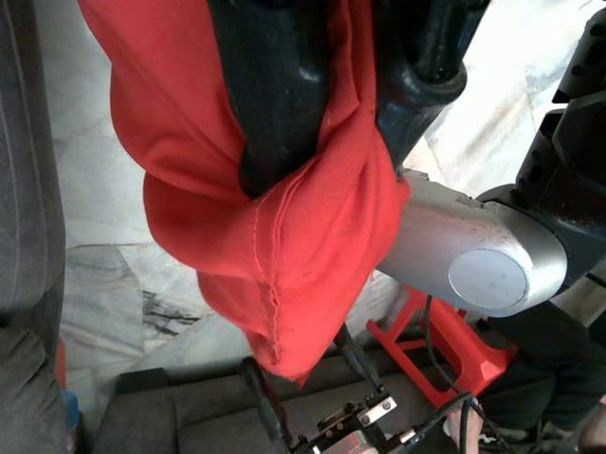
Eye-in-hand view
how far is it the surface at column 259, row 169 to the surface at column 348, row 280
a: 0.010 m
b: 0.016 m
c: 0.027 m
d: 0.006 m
c
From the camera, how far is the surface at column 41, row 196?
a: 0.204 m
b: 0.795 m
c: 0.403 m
c
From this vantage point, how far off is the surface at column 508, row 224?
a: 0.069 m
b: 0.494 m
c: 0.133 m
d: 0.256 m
d
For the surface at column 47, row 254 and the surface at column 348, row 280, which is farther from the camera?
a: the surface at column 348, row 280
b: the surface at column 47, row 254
b
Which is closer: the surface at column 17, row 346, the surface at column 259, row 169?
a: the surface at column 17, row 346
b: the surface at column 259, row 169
b
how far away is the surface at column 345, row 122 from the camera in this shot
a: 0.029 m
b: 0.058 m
b
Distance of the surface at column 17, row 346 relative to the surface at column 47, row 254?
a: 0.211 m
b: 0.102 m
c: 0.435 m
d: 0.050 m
b
